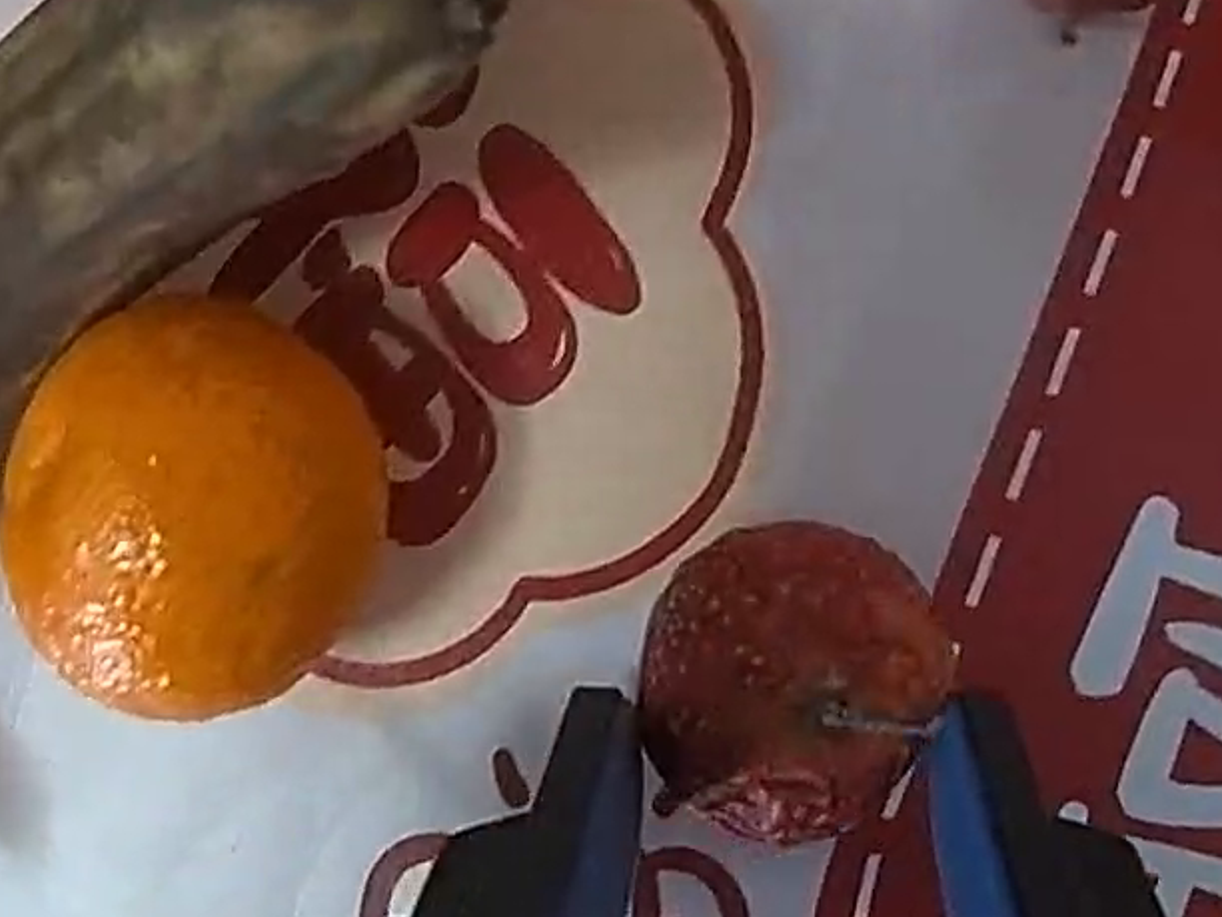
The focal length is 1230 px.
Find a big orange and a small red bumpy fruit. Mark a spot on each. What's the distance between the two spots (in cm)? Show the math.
Big orange: at (192, 504), depth ≈ 9.8 cm
Small red bumpy fruit: at (797, 684), depth ≈ 11.4 cm
Difference in the image plane ≈ 5.5 cm
Depth difference = 11.4 - 9.8 = 1.6 cm
Straight-line distance = sqrt(difference in the image plane^2 + depth difference^2) = sqrt(5.5^2 + 1.6^2) = 5.7 cm
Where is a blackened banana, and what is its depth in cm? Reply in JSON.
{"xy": [38, 244], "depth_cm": 9.5}
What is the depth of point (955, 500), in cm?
14.2
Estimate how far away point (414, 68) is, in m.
0.081
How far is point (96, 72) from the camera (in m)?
0.086
